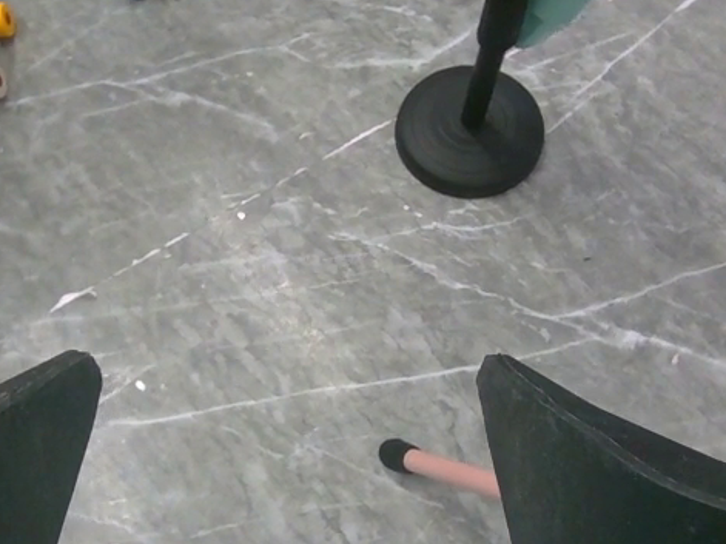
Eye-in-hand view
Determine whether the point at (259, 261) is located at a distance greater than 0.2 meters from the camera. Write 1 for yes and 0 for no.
1
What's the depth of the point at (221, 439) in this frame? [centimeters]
43.3 centimeters.
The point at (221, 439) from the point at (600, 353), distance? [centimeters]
25.8 centimeters.
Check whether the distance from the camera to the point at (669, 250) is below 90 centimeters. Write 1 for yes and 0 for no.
1
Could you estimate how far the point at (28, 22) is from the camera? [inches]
22.2 inches.
